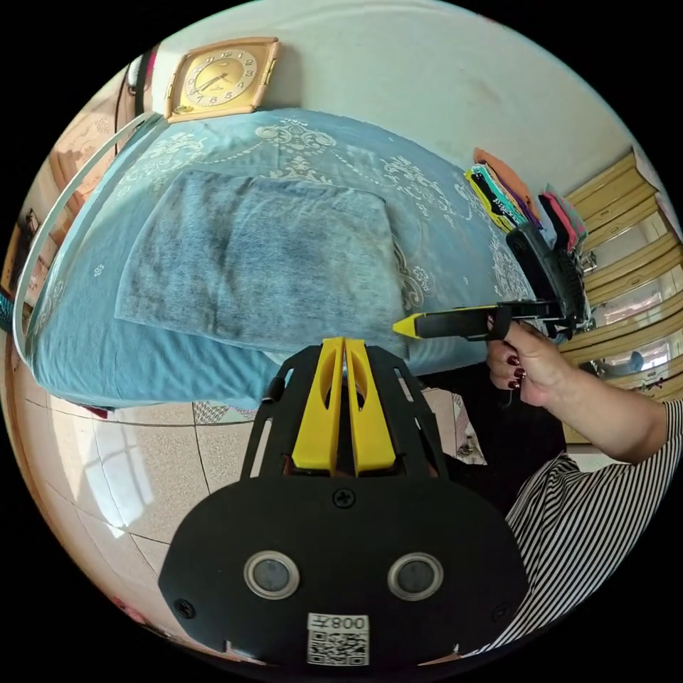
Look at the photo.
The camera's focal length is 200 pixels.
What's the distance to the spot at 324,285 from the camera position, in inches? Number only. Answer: 12.1
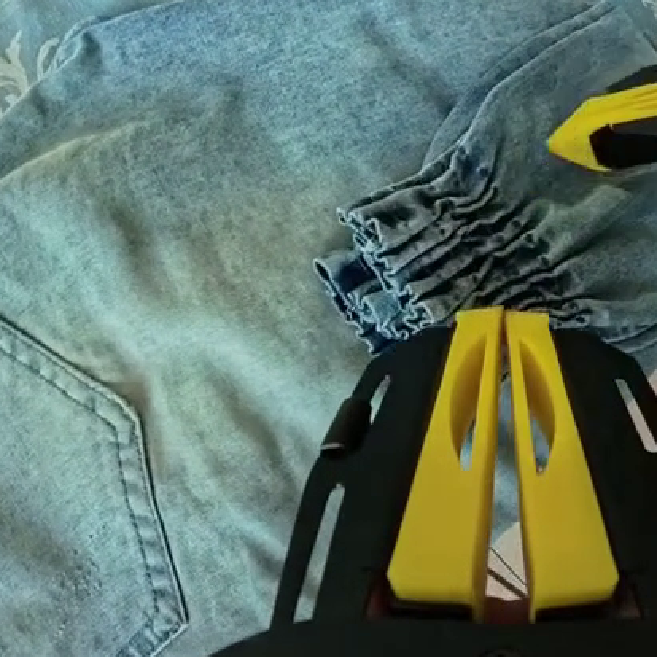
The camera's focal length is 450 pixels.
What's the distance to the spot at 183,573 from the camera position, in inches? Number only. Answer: 8.9
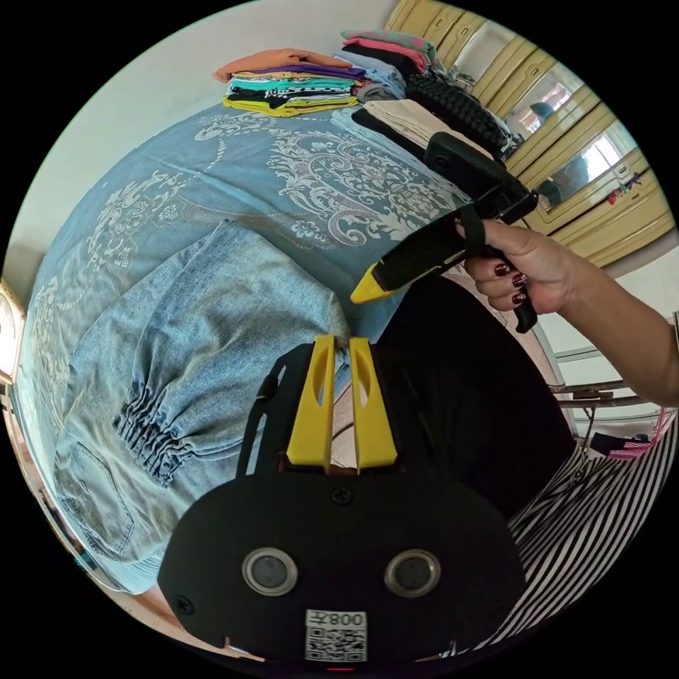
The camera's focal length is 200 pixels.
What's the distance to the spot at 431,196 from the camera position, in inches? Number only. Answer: 15.2
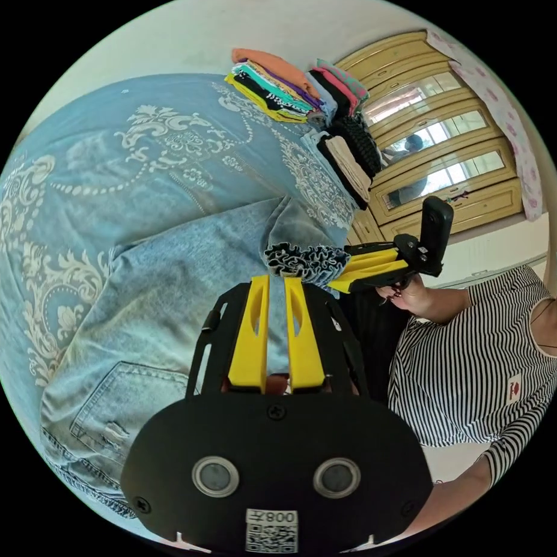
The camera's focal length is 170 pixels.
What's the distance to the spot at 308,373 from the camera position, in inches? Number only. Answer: 2.5
